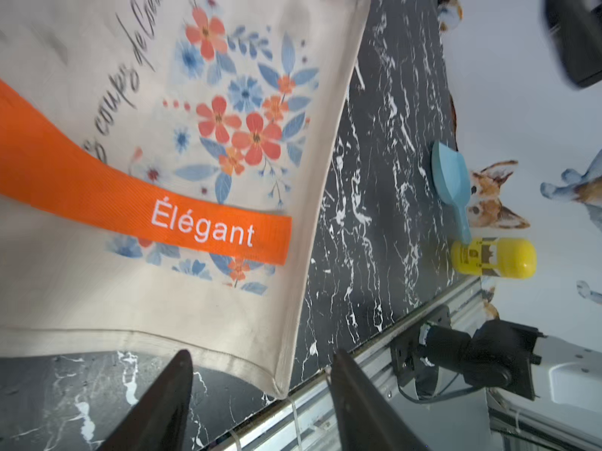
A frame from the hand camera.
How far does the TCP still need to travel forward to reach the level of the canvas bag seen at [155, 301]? ~9.0 cm
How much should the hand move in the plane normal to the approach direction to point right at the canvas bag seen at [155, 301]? 8.6 cm left / 5.7 cm down
